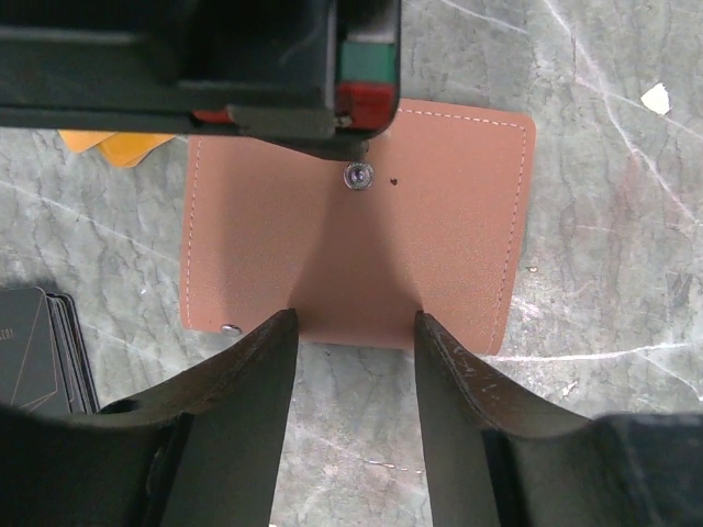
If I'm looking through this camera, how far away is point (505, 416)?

0.070 m

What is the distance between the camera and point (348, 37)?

0.042 m

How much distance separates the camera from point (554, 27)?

0.151 m

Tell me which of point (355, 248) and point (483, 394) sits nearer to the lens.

Point (483, 394)

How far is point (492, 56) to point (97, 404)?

0.183 m

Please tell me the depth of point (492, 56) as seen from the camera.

0.153 m

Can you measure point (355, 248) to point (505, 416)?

0.085 m

